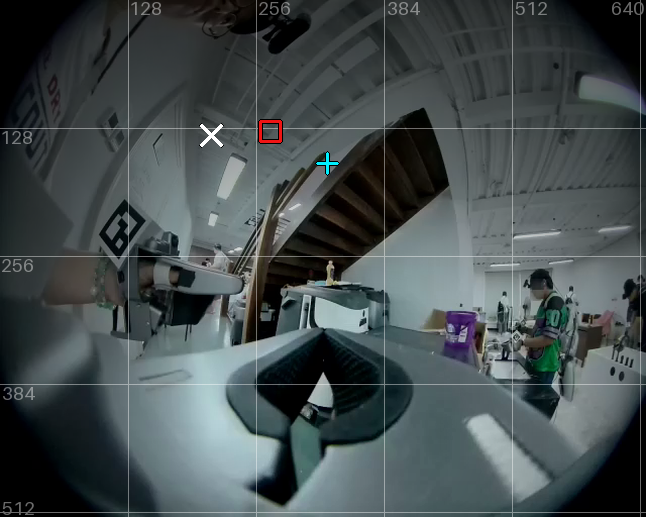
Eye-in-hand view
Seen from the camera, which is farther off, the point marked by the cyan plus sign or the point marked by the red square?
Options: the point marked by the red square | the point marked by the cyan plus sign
the point marked by the cyan plus sign

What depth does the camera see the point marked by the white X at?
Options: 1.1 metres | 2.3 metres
1.1 metres

